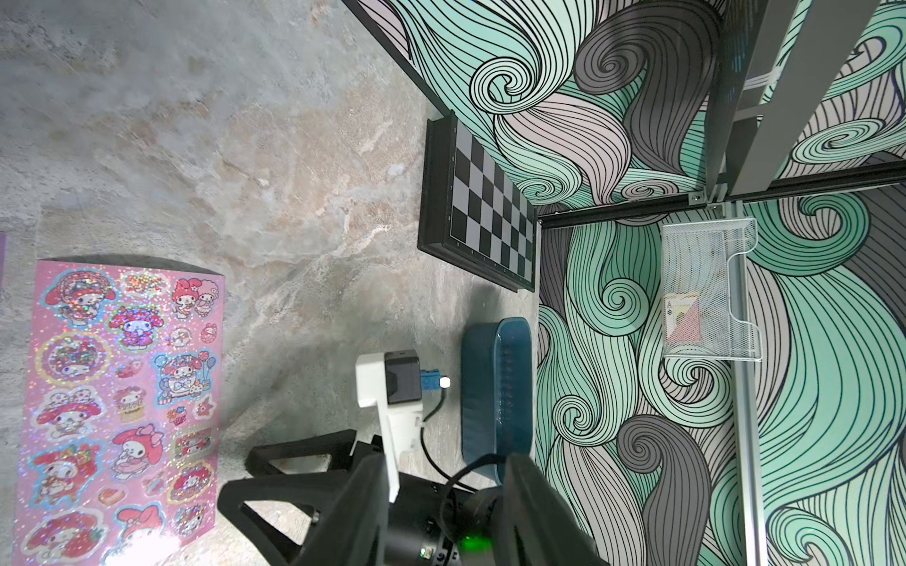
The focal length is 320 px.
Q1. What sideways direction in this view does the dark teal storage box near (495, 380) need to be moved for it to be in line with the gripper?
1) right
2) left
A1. 2

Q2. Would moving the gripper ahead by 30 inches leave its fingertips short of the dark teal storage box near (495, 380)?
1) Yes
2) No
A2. 2

